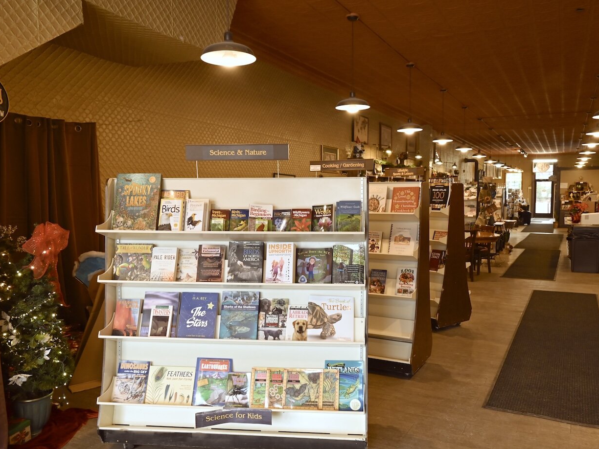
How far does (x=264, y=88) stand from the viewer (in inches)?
343

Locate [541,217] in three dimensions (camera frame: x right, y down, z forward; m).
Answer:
(15.29, -0.45, 30.93)

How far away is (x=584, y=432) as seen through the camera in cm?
350

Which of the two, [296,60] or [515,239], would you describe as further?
[515,239]

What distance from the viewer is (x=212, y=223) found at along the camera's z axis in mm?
3428

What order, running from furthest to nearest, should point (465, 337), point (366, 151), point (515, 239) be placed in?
point (515, 239) → point (366, 151) → point (465, 337)

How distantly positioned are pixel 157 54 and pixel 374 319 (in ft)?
12.2

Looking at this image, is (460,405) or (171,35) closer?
(460,405)

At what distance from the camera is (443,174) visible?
53.5 ft

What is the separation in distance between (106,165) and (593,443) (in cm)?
537

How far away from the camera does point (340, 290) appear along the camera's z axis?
10.8 feet

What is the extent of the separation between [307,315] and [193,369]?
90 cm

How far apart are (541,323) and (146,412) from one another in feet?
17.2

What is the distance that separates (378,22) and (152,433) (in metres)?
5.53

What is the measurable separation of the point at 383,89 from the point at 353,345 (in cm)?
852

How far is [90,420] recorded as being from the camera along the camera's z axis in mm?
3848

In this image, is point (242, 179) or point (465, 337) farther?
point (465, 337)

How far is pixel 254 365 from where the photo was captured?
135 inches

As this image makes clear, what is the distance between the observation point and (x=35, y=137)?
192 inches

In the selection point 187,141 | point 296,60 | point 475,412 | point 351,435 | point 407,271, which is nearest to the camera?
point 351,435

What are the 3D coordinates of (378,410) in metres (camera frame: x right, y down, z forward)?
(0.63, 1.49, 3.94)

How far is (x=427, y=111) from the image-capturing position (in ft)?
45.2

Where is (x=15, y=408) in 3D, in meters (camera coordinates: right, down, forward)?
(-2.02, 1.31, 3.58)
